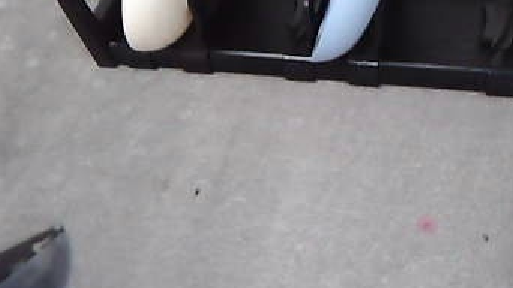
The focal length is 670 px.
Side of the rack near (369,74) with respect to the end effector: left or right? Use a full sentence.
In this image, the rack sits on the gripper's right.
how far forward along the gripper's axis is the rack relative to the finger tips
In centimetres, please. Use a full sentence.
Only counting the approach direction, the rack is forward of the fingertip plane by 35.3 centimeters.
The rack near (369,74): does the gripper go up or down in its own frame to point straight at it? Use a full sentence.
In the tool frame, the vertical direction toward the rack near (369,74) is down.
